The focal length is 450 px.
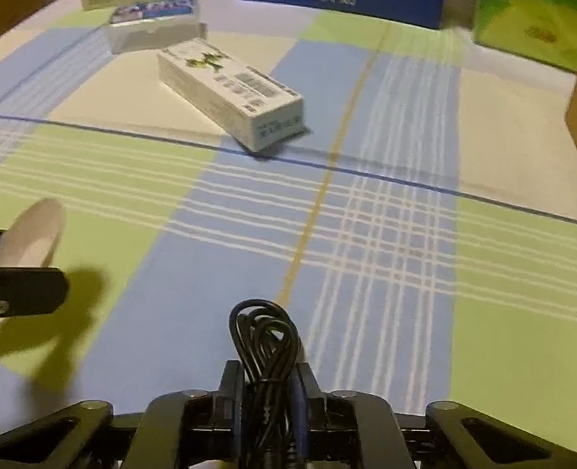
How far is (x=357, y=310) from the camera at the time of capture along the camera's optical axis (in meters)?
0.200

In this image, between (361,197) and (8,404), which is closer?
(8,404)

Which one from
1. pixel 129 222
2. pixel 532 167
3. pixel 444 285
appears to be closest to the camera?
pixel 444 285

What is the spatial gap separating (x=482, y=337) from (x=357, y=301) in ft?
0.195

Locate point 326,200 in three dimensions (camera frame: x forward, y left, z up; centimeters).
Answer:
(24.9, -2.0, 1.8)

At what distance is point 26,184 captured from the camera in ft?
0.847

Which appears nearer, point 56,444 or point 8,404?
point 56,444

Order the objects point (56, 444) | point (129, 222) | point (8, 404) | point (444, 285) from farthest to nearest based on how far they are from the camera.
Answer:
point (129, 222) → point (444, 285) → point (8, 404) → point (56, 444)

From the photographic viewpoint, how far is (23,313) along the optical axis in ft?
0.467

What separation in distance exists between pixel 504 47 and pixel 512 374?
0.363m

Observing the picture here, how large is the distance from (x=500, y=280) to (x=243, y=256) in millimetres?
127

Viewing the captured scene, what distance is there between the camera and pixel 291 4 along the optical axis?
0.466 meters

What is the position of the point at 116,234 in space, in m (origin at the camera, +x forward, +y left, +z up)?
(0.228, 0.089, 0.001)

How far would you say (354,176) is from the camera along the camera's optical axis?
26.4 cm

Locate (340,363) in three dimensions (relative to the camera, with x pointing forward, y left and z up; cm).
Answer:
(18.0, -2.1, -5.1)

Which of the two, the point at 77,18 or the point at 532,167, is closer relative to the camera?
the point at 532,167

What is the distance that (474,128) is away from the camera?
1.001 ft

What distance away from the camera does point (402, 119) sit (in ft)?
1.011

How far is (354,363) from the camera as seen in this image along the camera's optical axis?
181 mm

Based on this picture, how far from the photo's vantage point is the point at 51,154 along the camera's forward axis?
0.916 feet

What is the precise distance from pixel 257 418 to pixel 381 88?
0.284 m

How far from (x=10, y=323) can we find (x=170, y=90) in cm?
21.5

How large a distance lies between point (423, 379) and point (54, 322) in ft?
0.533
